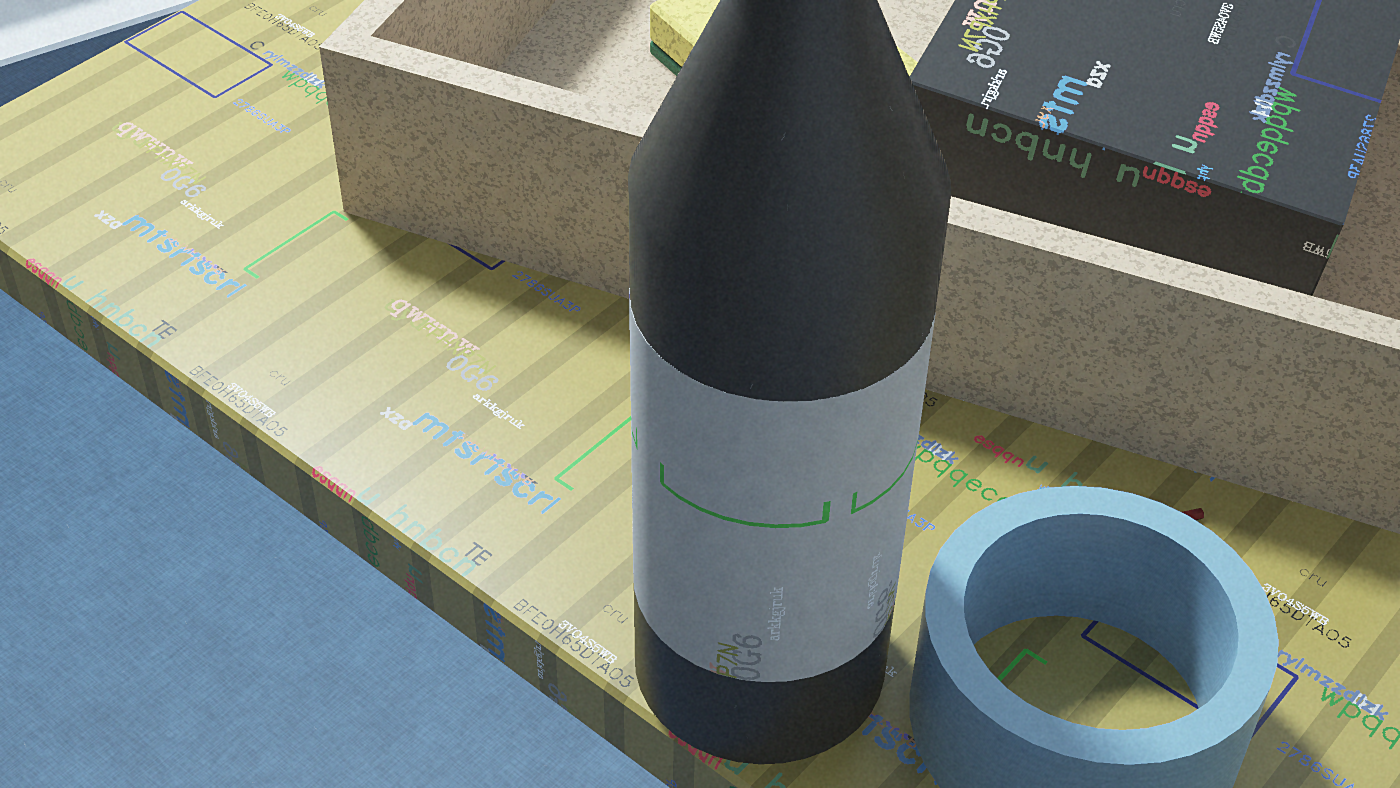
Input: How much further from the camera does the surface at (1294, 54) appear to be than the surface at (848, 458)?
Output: 23.3 cm
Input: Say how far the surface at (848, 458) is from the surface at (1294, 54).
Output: 32.6 cm
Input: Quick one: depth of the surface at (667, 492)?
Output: 49.8 cm
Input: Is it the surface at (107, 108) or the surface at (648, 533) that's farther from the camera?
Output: the surface at (107, 108)
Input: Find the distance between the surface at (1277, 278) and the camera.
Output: 67.1 cm
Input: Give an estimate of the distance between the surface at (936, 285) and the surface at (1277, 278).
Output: 25.2 cm
